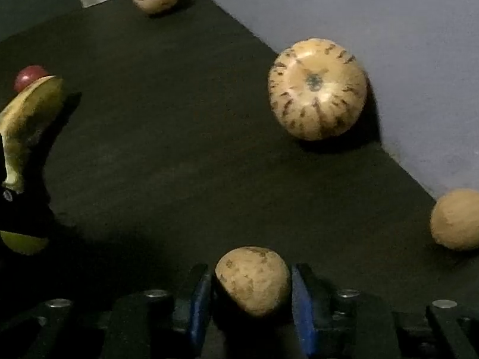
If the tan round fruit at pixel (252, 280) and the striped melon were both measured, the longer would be the striped melon.
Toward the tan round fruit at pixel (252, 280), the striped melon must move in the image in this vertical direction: down.
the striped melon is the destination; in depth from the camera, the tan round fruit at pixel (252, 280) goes farther
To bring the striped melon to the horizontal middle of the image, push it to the left.
